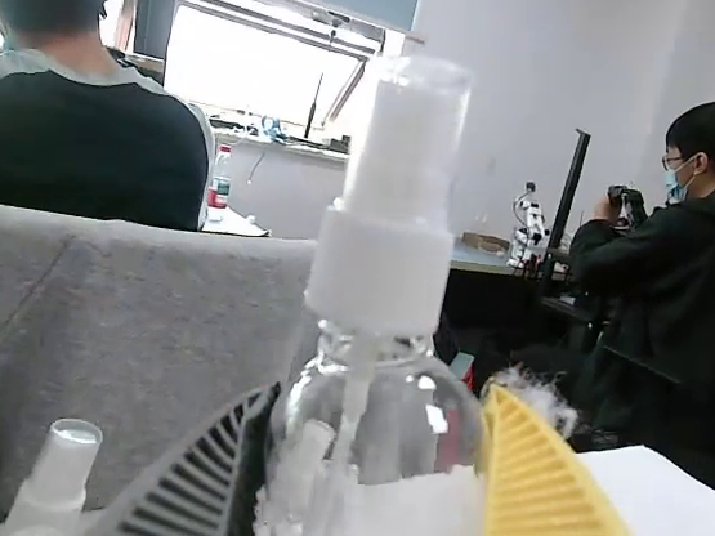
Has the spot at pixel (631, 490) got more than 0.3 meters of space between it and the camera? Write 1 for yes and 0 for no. 1
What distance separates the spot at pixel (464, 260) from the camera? about 2.10 meters
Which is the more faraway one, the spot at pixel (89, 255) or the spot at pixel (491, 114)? the spot at pixel (491, 114)
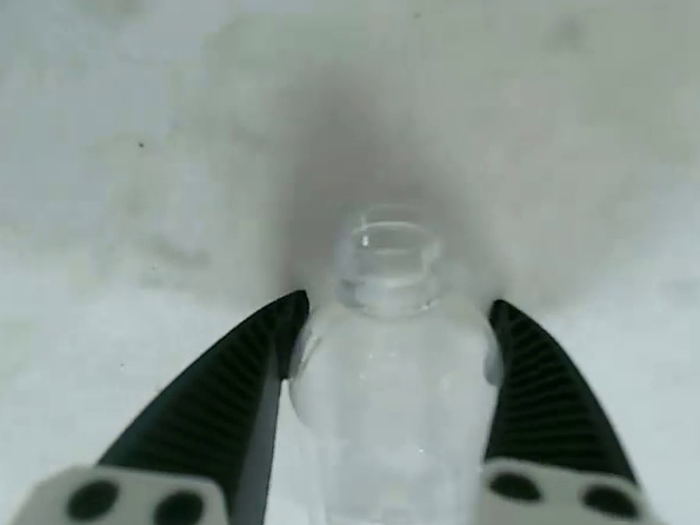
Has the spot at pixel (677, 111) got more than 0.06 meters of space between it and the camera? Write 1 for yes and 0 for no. 1
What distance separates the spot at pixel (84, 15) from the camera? about 0.12 meters
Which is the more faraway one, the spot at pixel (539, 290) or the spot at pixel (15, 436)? the spot at pixel (15, 436)
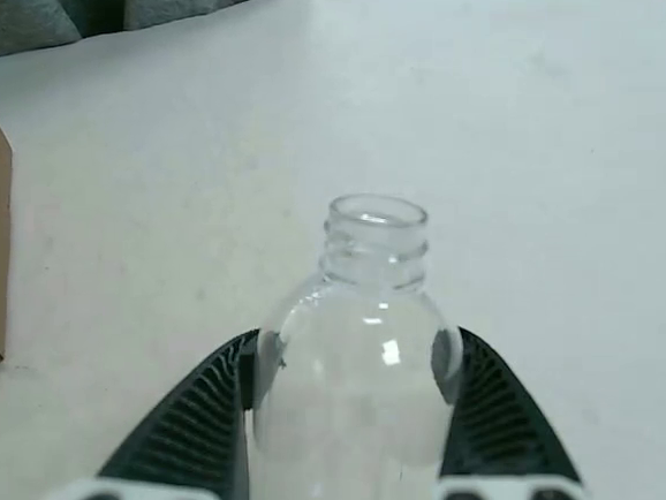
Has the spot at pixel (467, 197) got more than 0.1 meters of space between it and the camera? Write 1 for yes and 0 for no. 1
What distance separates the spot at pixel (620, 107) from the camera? about 0.33 meters
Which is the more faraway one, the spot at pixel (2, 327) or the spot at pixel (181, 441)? the spot at pixel (2, 327)
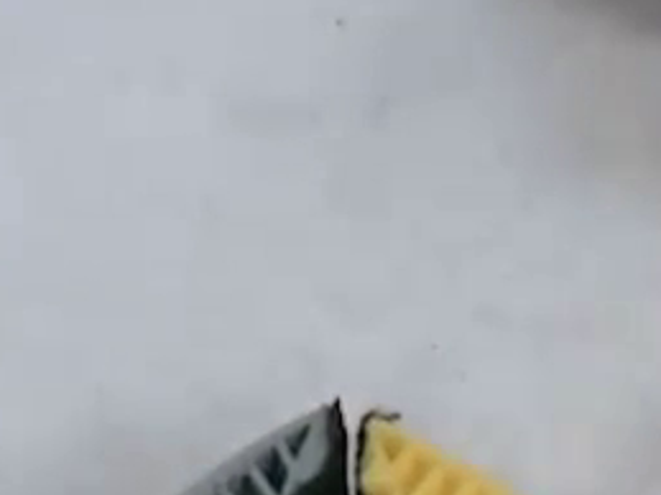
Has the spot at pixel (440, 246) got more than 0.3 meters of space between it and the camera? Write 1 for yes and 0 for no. 0
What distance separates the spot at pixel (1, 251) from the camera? about 0.22 meters
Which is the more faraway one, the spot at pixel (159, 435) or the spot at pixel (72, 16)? the spot at pixel (72, 16)
